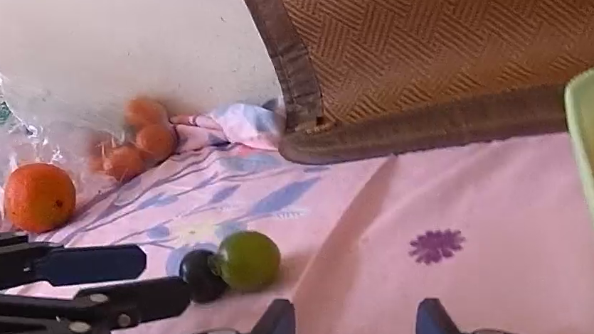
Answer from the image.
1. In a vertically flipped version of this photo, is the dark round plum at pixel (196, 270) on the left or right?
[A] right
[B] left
B
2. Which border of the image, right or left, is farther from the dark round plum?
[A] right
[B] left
A
